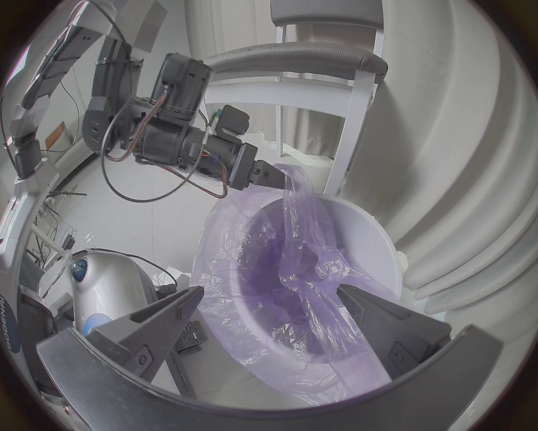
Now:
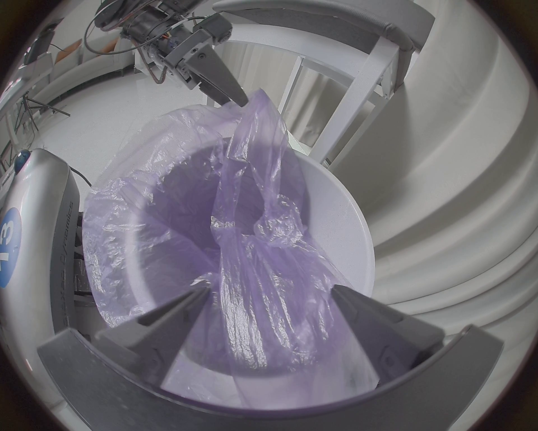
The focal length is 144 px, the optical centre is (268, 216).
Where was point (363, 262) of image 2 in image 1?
[392, 268]
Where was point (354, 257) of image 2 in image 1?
[385, 265]
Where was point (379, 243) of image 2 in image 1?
[408, 231]
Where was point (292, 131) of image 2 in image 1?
[296, 146]
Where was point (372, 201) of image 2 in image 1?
[390, 193]
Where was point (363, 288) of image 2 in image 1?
[395, 287]
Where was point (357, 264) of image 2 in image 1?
[388, 270]
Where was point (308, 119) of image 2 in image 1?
[306, 132]
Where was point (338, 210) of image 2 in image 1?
[364, 230]
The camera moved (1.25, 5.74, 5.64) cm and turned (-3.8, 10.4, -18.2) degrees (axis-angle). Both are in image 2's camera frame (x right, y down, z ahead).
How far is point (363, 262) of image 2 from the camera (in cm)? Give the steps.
Match in image 1: (392, 268)
Lens distortion: too large to triangulate
Depth by eye ~ 12.9 cm
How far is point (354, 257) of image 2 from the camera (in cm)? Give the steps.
Match in image 1: (385, 265)
Lens distortion: too large to triangulate
Depth by eye ~ 14.3 cm
